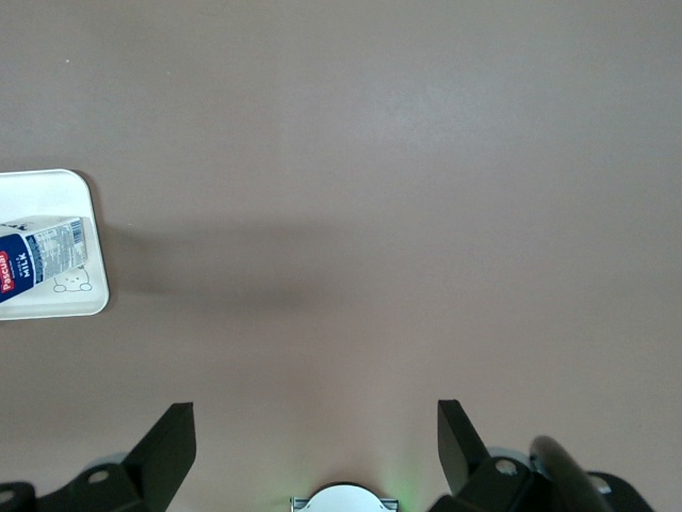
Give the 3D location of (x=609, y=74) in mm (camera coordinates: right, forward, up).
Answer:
(360, 554, 249)

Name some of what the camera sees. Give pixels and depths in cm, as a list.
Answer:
- milk [43,256]: 51.9 cm

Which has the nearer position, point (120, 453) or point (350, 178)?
point (350, 178)

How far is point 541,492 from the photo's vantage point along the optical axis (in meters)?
0.101

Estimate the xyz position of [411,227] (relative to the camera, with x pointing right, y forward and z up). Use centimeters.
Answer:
(9.9, 60.3, 4.4)

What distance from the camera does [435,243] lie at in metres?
0.607

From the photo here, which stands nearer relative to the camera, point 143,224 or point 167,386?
point 143,224

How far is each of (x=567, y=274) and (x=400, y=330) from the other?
10.39 inches

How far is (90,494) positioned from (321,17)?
1.914 ft

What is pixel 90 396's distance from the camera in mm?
669

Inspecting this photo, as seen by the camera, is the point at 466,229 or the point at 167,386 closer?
the point at 466,229

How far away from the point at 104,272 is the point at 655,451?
93.0cm

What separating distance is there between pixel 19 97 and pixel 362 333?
1.945 ft

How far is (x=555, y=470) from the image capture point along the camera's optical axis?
0.383 ft

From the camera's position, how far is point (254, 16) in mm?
544

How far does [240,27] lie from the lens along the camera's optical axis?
0.547 m

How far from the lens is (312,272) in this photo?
2.030 feet

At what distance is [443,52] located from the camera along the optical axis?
1.807 feet
